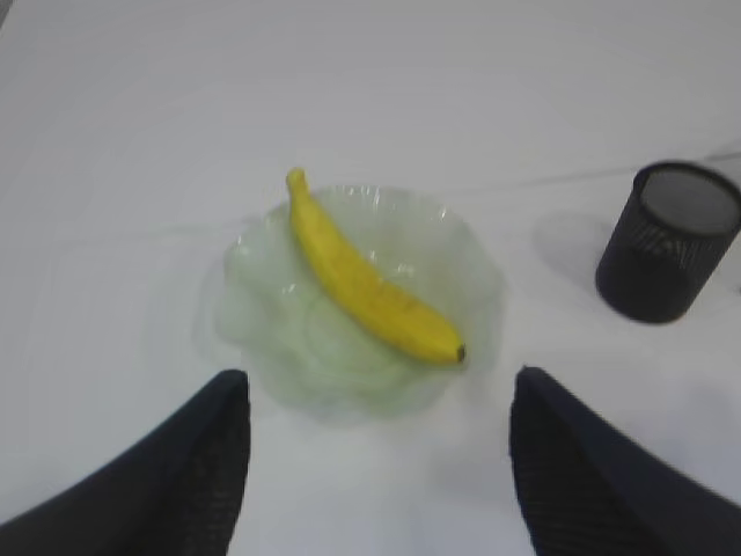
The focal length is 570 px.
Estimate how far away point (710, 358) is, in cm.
45.7
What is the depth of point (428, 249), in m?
0.494
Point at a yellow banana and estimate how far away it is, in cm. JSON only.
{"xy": [365, 284], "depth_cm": 46.1}
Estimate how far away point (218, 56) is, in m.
0.763
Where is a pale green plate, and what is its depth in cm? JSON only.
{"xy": [261, 314], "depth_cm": 45.4}
